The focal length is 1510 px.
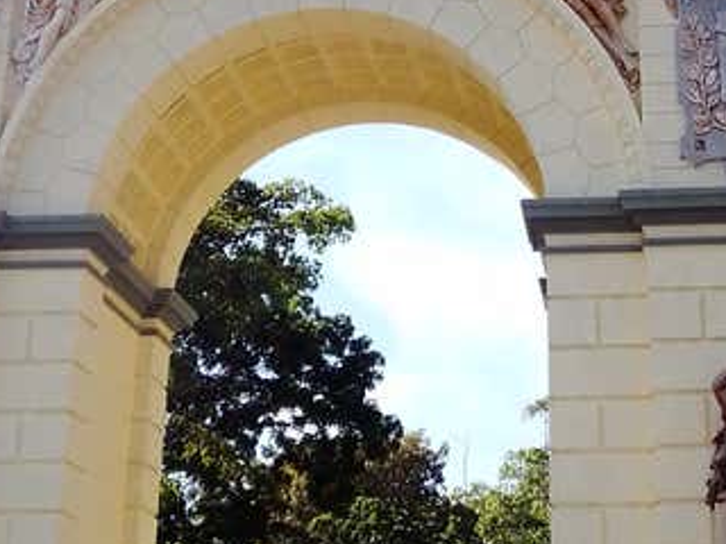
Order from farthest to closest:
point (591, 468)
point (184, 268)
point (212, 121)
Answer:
point (184, 268), point (212, 121), point (591, 468)

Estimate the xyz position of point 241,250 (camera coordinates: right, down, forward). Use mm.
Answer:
(-2084, -371, 26067)

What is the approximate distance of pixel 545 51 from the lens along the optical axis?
1260cm

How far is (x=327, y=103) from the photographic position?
1529cm

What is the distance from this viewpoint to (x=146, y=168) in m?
14.1

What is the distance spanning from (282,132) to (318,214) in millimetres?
11763

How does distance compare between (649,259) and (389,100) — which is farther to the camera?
(389,100)

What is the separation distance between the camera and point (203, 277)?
25.4 meters

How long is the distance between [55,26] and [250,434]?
564 inches

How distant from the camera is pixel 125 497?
45.8 ft

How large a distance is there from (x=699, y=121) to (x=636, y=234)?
1.06m

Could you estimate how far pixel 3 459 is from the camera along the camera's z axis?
39.5 ft

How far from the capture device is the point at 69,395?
12.2m

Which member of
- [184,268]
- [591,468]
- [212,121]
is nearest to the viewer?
[591,468]

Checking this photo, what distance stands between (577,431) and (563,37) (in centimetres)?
336

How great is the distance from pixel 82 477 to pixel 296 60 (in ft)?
14.4

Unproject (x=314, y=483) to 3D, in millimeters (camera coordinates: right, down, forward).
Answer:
(-878, 3835, 27325)

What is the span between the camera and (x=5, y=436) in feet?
39.8

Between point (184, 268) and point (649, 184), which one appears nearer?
point (649, 184)

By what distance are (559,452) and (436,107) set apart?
4826mm

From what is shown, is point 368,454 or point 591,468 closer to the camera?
point 591,468

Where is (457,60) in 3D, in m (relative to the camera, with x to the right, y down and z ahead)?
(0.82, -1.84, 13.07)

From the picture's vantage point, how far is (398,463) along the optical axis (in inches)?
1805
